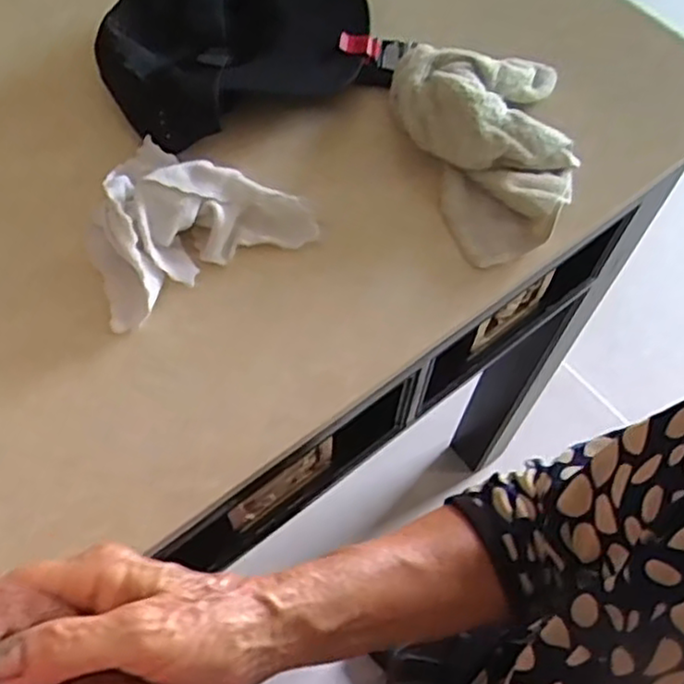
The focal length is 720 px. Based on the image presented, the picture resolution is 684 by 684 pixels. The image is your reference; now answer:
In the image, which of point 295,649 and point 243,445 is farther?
point 243,445

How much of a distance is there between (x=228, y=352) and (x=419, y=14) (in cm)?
40.8

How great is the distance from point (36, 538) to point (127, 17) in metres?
0.405

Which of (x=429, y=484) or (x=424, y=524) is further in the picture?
(x=429, y=484)

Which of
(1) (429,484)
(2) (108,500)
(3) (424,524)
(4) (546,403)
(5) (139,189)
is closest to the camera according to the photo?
(3) (424,524)

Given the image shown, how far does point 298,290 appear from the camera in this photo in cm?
50.1

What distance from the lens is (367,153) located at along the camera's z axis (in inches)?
21.50

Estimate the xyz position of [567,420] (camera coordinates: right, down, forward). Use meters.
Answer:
(0.520, 0.180, 1.658)

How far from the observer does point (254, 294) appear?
19.57 inches

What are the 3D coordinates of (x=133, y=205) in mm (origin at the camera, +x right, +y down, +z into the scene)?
(-140, -92, 483)

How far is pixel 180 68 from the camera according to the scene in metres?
0.533

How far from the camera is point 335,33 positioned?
0.610m

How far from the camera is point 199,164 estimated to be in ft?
1.622

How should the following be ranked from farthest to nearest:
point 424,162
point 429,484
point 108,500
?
point 429,484, point 424,162, point 108,500

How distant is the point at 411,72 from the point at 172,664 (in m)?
0.452

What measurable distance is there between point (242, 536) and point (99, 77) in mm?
401

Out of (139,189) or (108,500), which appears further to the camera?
(139,189)

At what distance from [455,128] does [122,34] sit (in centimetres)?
27.3

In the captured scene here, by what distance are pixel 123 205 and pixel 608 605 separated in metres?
0.373

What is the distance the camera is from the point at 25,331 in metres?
0.481

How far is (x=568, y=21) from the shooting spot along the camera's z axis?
2.334 ft

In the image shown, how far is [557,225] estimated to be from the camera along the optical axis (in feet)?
1.705

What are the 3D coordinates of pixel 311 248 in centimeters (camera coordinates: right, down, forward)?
(-2.2, -6.6, 50.8)
